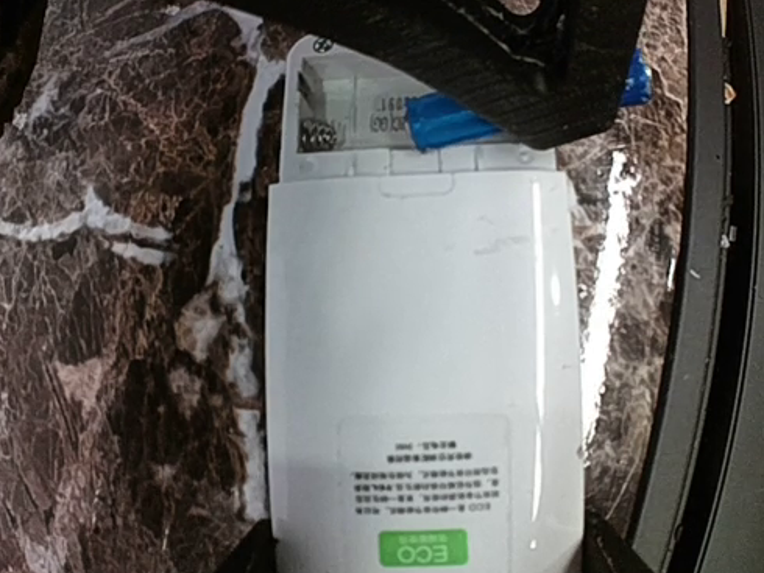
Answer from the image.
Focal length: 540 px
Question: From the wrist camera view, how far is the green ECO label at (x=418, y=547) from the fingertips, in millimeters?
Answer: 14 mm

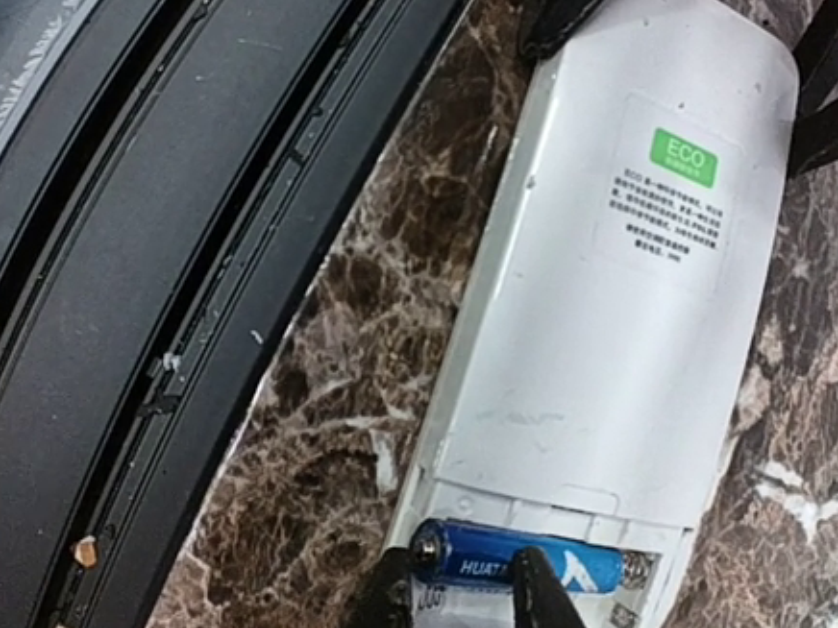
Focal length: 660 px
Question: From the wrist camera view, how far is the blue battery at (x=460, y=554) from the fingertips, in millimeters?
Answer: 4 mm

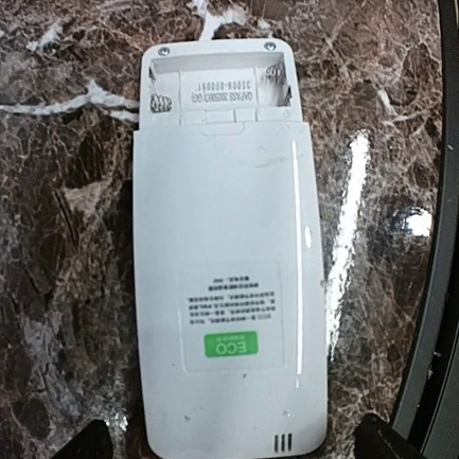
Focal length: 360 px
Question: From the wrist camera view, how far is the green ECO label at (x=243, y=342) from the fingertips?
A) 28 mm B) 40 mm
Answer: A

